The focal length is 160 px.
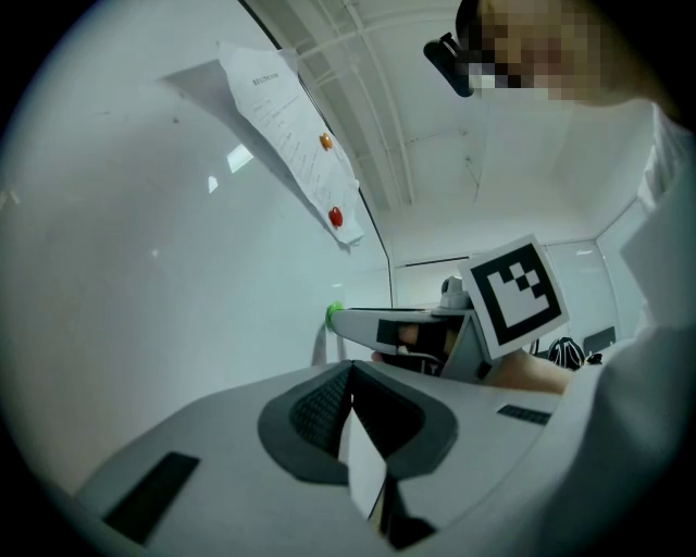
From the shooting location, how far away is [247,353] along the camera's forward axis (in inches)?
3.35

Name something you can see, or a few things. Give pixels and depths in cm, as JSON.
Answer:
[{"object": "green magnet", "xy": [333, 317], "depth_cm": 16.7}]

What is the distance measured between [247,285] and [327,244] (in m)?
0.125

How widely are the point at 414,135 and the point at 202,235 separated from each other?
2707 millimetres

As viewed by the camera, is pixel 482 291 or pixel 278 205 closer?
pixel 482 291

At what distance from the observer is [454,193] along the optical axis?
237.3cm

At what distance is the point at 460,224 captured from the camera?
2197mm

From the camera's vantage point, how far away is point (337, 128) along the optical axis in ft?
4.869

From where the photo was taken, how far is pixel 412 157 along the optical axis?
200.2 cm

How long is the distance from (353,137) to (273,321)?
2.500 meters

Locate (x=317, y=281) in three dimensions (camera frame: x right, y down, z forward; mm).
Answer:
(-34, 2, 170)

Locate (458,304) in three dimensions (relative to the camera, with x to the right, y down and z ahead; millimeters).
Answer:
(81, 18, 108)

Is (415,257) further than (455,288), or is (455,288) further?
(415,257)

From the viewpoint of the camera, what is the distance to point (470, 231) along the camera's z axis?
2.110m

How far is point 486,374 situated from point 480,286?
5.7 centimetres

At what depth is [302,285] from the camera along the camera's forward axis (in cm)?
14.7

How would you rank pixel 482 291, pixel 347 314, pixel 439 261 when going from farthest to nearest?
pixel 439 261 → pixel 347 314 → pixel 482 291

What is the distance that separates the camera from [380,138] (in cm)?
162.0
